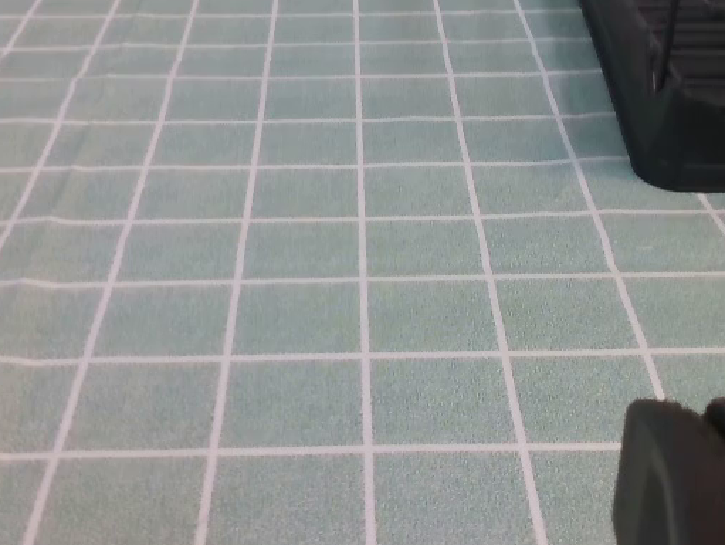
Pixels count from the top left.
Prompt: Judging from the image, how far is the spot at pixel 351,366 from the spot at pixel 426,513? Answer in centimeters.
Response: 6.6 centimeters

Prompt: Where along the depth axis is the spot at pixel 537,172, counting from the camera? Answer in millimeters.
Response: 398 millimeters

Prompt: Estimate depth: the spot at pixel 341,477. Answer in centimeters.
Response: 27.2 centimeters

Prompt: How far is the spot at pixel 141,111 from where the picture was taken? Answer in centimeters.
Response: 44.9 centimeters

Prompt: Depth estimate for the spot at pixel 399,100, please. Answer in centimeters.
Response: 45.1 centimeters

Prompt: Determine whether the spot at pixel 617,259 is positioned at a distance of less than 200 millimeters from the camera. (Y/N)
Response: N

